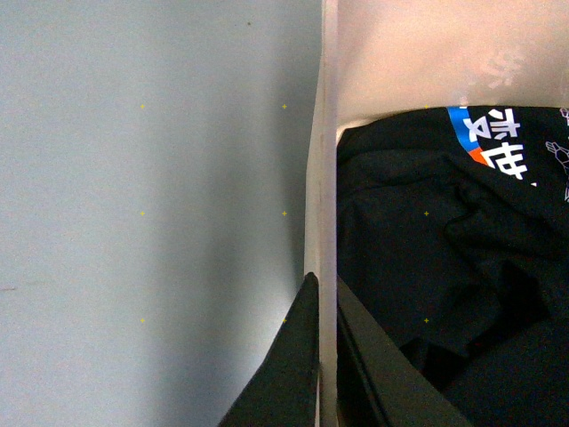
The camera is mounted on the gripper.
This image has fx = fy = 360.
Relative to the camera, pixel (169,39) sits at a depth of 324mm.
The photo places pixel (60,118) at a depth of 319mm.
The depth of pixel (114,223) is 311mm.
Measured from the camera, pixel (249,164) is 315mm away.
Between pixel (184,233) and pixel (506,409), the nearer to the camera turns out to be pixel (506,409).
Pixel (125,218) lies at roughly 312mm from the camera.
